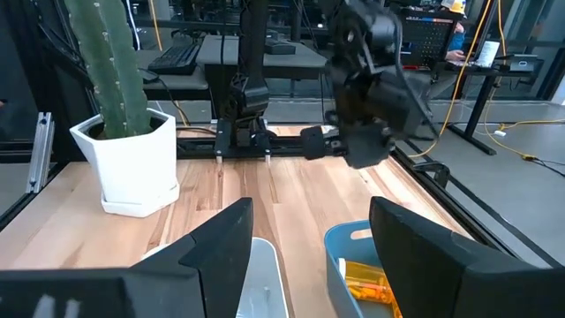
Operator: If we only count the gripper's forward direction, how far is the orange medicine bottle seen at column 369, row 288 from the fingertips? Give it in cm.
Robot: 17.7 centimeters
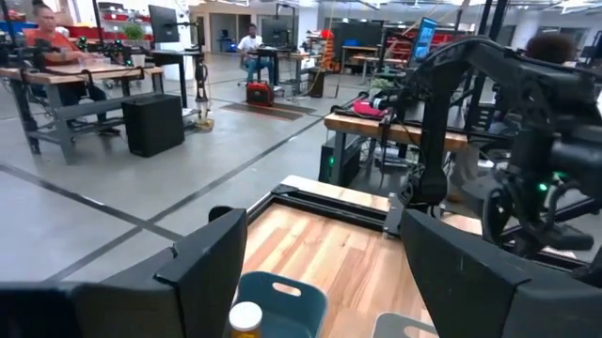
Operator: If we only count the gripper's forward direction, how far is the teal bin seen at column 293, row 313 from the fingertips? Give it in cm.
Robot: 28.9 centimeters
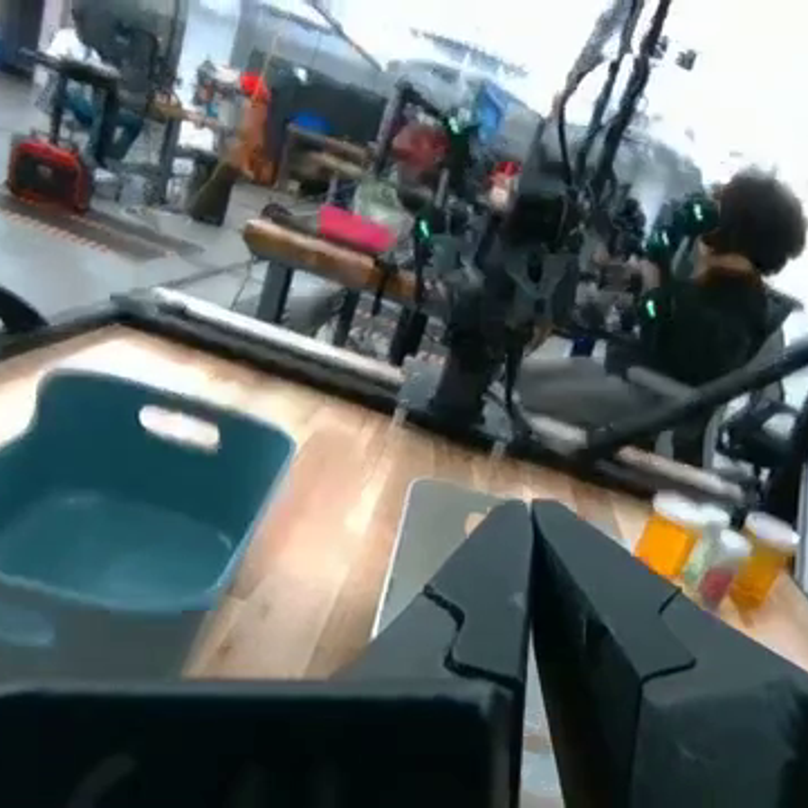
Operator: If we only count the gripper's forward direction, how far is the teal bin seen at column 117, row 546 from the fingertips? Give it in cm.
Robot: 26.1 centimeters
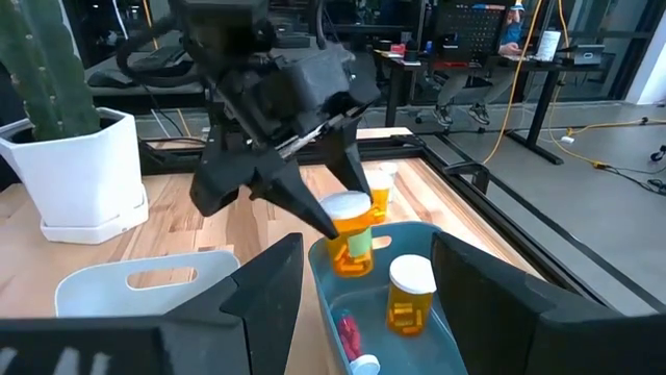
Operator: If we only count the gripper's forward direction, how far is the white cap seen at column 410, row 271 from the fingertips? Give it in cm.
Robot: 16.5 centimeters
